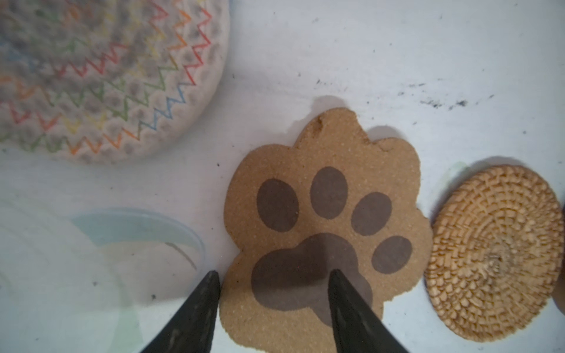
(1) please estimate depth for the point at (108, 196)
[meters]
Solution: Its depth is about 0.083 m.
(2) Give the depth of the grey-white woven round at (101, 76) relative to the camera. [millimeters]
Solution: I'd estimate 74 mm.
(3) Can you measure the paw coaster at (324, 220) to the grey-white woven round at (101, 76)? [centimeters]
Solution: That's roughly 10.9 cm.
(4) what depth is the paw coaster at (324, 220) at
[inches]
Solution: It's 3.9 in away.
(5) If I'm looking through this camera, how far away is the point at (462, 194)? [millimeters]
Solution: 115 mm or so.
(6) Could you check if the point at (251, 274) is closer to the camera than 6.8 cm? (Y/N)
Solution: N
